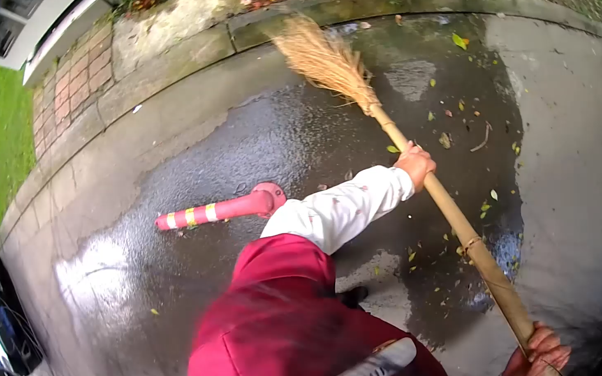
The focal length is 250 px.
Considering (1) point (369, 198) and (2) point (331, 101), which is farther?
(2) point (331, 101)

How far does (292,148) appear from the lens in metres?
1.25

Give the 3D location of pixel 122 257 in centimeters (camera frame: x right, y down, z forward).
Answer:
(-128.5, 46.7, 141.7)

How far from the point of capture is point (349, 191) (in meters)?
0.40

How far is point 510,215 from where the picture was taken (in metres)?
1.23

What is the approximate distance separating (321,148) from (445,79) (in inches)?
32.95

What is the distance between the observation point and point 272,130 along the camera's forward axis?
1258 millimetres

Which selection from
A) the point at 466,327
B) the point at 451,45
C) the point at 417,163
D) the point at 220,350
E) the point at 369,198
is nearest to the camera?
the point at 220,350

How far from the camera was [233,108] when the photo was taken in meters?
1.25

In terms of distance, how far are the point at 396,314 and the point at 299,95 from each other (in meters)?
1.34

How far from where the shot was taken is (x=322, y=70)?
3.437 feet

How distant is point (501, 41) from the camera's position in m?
1.13

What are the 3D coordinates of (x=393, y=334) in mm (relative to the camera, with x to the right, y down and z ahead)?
(122, 204, 292)

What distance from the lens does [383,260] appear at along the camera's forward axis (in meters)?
1.27

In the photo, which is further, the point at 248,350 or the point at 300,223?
the point at 300,223

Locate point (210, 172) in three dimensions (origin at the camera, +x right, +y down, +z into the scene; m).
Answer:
(-0.486, -0.085, 1.291)

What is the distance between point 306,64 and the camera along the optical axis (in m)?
1.13

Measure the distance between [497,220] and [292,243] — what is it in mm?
1563

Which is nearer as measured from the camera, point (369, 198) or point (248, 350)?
point (248, 350)

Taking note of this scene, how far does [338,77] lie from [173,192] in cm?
105.6

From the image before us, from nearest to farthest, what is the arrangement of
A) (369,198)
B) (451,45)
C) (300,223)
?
(300,223)
(369,198)
(451,45)

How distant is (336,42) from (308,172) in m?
0.68

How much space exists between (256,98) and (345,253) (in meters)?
0.95
